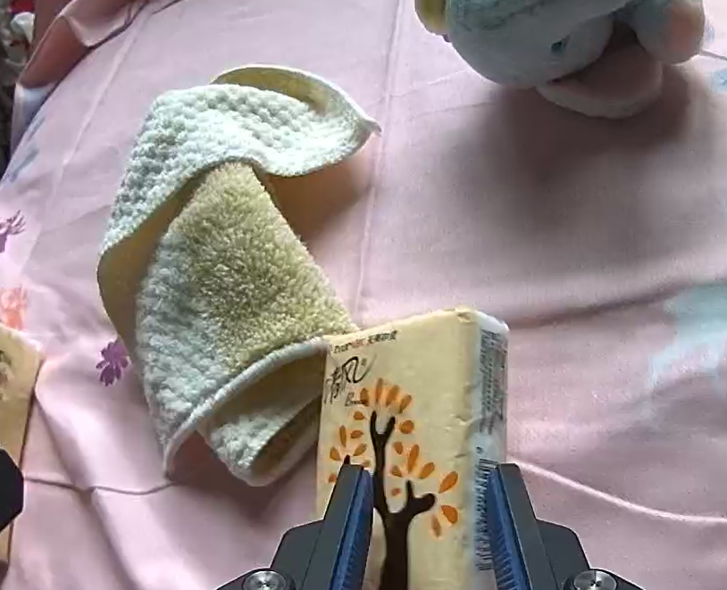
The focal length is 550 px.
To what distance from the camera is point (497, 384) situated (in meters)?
0.124

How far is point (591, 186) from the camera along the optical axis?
0.173 metres

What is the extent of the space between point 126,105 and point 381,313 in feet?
0.898

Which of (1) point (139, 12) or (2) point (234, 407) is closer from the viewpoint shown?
(2) point (234, 407)

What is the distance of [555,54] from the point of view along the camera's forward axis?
160 mm

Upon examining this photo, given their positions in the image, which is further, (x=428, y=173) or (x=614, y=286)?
(x=428, y=173)

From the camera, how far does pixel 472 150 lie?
0.660 feet

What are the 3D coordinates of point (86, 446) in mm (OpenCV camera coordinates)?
(-121, 62, 209)

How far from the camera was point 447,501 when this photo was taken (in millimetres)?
106

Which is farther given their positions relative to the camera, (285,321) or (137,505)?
(137,505)

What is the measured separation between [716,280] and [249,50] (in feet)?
0.925

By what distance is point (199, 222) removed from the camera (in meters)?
0.183

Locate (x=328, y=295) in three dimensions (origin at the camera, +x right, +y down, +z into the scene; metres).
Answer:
(-0.011, 0.000, 0.172)

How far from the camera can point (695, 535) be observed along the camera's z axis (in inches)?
4.43

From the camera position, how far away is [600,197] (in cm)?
17.0

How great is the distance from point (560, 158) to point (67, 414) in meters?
0.236

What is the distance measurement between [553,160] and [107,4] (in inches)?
18.48

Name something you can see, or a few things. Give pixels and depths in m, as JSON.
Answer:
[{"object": "small tissue pocket pack", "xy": [415, 443], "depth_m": 0.116}, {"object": "folded yellow towel", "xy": [223, 282], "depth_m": 0.177}]
